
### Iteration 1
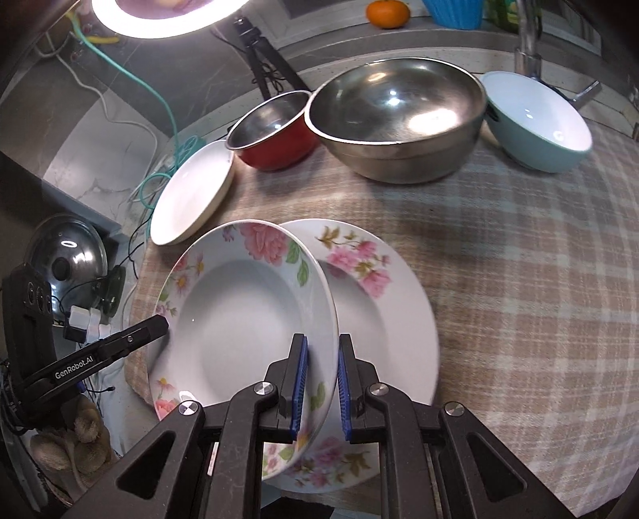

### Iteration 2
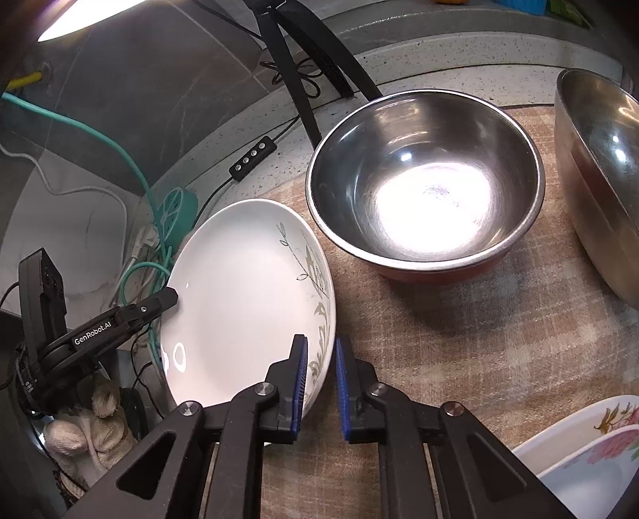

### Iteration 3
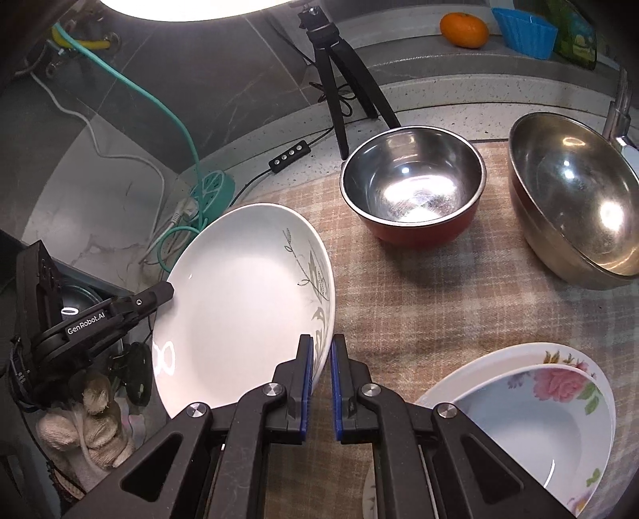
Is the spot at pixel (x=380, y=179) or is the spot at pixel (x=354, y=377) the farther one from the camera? spot at pixel (x=380, y=179)
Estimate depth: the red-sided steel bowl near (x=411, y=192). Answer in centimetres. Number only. 19.9
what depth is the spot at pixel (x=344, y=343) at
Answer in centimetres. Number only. 11.0
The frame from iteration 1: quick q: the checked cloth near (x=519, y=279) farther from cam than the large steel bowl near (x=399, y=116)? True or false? false
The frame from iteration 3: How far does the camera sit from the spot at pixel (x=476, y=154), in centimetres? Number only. 13.6
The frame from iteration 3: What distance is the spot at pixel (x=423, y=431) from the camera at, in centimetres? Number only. 6.2
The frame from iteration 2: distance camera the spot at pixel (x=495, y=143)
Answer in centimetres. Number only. 8.8
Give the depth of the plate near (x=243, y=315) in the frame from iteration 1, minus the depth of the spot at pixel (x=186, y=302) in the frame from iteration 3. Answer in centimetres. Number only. -3.4
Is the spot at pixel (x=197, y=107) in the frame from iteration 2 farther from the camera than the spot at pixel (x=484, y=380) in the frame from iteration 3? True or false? true
